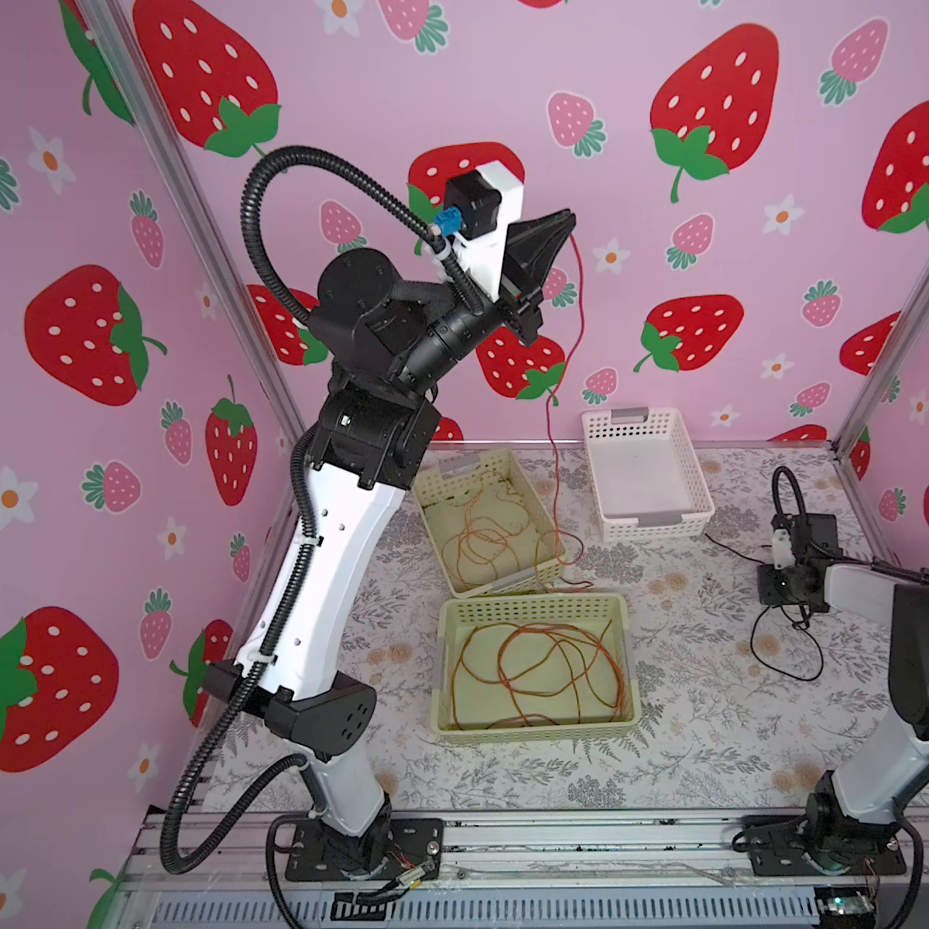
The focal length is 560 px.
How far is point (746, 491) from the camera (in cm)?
116.0
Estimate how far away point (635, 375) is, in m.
1.137
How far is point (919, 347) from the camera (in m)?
1.041
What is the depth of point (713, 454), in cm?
122.6
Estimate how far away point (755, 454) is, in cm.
122.6
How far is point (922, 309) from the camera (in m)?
0.988
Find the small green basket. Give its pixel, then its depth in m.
(489, 528), 1.094 m
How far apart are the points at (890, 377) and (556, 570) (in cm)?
76.0
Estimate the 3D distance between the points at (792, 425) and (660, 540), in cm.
43.5
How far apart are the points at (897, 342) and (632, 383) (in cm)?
49.1
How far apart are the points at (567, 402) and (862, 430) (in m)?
0.638
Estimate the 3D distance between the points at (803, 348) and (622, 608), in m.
0.632
